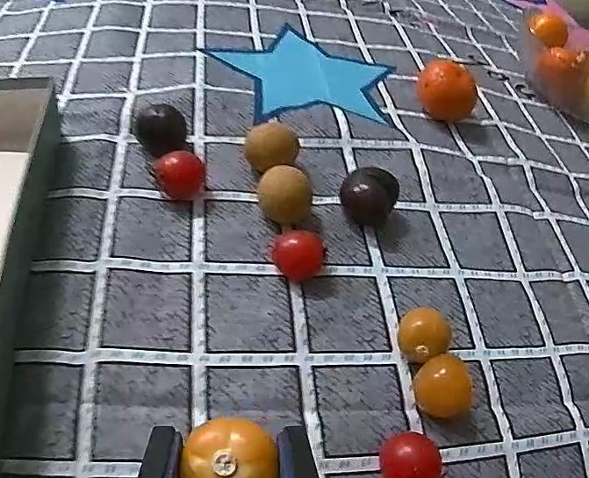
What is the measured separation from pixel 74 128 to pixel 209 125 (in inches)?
2.86

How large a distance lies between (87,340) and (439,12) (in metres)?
0.44

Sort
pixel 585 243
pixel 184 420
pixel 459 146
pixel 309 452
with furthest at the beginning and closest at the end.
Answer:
pixel 459 146 > pixel 585 243 > pixel 184 420 > pixel 309 452

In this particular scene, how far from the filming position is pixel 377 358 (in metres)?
0.21

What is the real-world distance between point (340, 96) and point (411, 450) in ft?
0.74

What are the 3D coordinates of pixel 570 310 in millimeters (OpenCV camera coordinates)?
(138, 32, 244)

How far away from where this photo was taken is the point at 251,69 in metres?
0.33

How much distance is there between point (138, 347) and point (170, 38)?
0.24 metres

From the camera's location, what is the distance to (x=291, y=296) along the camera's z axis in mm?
219

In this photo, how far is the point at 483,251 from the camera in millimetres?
260

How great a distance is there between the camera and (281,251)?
21.8 centimetres

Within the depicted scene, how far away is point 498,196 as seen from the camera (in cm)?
29.0

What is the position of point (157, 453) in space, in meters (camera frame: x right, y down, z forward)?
(-0.028, 0.044, 0.103)

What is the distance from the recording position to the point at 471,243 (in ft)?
0.86

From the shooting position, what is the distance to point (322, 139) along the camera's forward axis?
29.0 centimetres

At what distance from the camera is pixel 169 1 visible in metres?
0.39

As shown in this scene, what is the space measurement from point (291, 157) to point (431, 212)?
0.250 feet

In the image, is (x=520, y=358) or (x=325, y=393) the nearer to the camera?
(x=325, y=393)

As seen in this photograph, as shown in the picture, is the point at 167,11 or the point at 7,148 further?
the point at 167,11

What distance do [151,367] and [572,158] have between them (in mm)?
313

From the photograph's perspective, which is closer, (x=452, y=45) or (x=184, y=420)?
(x=184, y=420)

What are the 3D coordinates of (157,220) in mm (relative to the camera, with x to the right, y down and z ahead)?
(-60, -9, 233)

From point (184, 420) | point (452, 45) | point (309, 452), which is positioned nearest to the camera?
point (309, 452)
